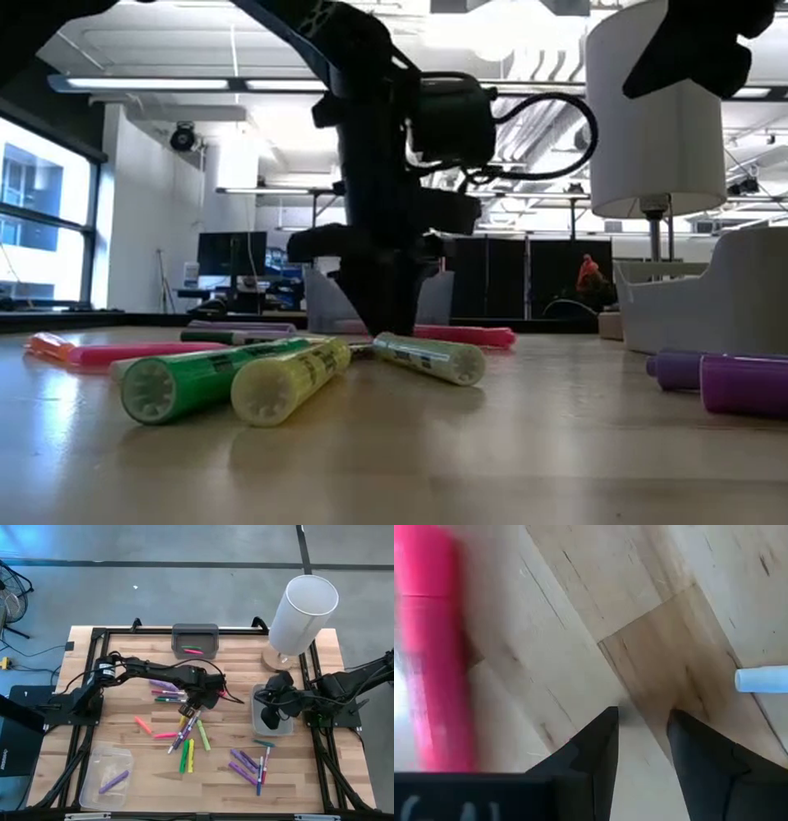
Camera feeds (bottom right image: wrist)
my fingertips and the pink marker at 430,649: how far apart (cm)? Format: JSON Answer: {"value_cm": 9.0}
